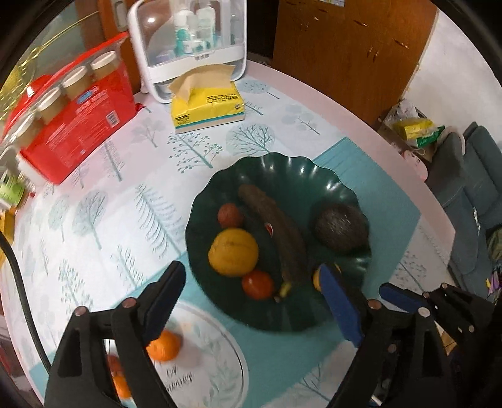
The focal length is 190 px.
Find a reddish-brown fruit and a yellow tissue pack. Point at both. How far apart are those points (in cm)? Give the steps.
Reddish-brown fruit: pixel (231, 217), depth ≈ 22.5 cm
Yellow tissue pack: pixel (206, 99), depth ≈ 29.2 cm
Gap in the image plane ≈ 21.0 cm
Depth gap = 29.2 − 22.5 = 6.7 cm
Distance = √(gap in the image plane² + depth gap²) = √(21.0² + 6.7²) = 22.0 cm
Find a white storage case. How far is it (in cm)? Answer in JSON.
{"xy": [164, 57], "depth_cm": 27.6}
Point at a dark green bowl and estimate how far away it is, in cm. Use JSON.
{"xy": [302, 189], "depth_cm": 27.1}
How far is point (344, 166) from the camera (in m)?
0.31
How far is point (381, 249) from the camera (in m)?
0.24
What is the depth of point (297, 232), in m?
0.21
